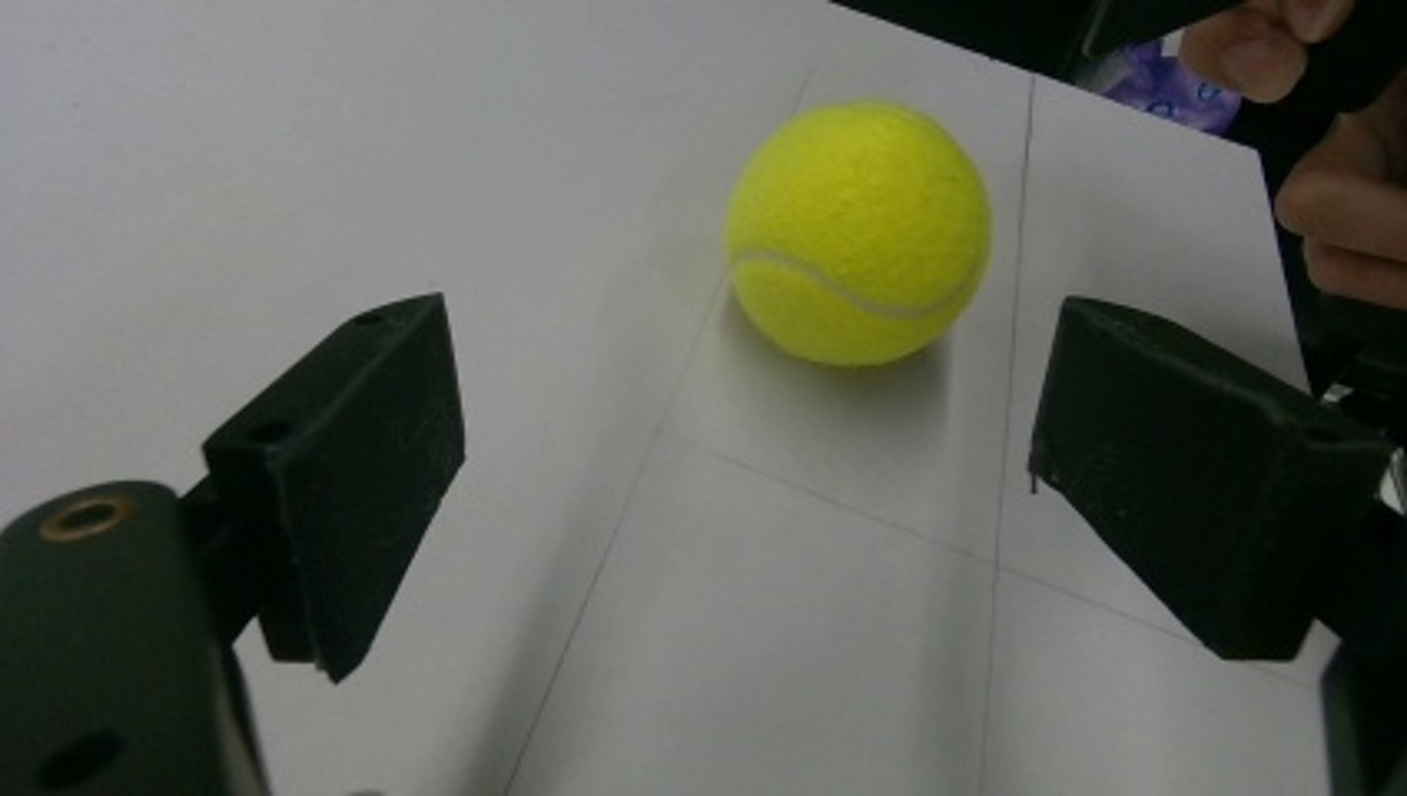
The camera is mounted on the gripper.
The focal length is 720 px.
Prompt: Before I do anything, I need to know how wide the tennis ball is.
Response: About 61 mm.

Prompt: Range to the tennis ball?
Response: About 158 mm.

